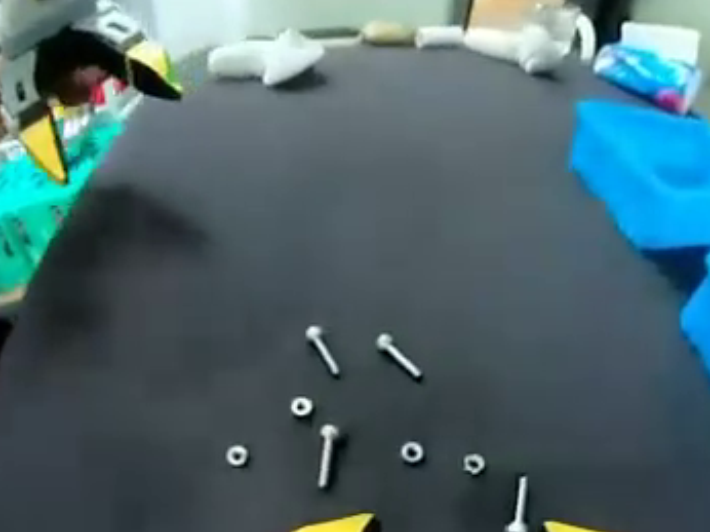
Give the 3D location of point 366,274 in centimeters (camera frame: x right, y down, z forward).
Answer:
(0.6, 0.4, 22.9)

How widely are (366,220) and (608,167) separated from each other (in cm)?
17.0

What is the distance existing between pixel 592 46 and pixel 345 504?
26.43 inches

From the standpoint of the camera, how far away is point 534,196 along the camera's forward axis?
278mm

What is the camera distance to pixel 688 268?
228mm

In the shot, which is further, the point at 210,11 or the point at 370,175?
the point at 210,11

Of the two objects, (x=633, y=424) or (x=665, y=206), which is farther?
(x=665, y=206)

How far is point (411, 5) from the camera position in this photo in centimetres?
142.9

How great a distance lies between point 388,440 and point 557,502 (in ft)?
0.240

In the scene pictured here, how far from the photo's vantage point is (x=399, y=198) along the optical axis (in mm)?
275

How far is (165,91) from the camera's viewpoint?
0.763 ft

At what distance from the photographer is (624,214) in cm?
25.0

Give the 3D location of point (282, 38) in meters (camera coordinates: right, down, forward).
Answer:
(-0.084, -0.226, 0.391)

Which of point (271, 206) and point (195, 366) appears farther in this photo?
point (271, 206)

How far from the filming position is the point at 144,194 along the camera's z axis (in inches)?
11.71

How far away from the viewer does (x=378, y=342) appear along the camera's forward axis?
0.637ft

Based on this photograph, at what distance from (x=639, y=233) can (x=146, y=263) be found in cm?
31.0

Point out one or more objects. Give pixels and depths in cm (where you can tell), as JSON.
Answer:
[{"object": "dark table", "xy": [462, 243], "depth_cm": 24.4}, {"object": "green basket", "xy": [21, 233]}]
